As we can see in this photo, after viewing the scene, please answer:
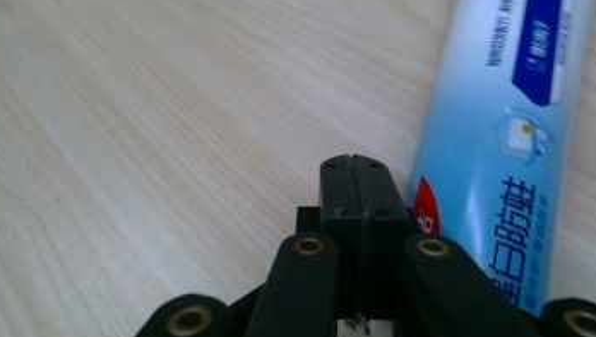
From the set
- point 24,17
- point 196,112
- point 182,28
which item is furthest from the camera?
point 24,17

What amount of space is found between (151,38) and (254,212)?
4.02 inches

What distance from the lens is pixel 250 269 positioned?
124 mm

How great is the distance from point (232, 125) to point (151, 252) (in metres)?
0.054

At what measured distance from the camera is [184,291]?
125 mm

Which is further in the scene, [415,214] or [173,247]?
[173,247]

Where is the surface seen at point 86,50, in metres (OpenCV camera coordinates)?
(-0.100, -0.056, 0.179)

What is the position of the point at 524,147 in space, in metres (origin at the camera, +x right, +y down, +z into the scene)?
(0.065, -0.006, 0.103)

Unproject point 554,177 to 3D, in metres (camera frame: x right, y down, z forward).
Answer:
(0.072, 0.002, 0.102)

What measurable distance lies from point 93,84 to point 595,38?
0.207 m

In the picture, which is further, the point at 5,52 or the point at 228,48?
the point at 5,52

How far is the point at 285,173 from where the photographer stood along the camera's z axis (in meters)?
0.135

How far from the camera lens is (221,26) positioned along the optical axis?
16.9 centimetres

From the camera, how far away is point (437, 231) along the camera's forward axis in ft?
0.276

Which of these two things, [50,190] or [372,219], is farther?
[50,190]

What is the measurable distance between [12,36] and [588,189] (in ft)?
0.856

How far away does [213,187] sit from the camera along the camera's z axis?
13.8cm

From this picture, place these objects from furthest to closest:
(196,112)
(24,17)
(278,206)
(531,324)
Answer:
(24,17) → (196,112) → (278,206) → (531,324)

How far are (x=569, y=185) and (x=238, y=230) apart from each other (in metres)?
0.109

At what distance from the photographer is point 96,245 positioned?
138 mm

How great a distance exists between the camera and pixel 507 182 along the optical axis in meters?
0.101

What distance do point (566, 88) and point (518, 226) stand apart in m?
0.047

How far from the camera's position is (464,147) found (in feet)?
0.355
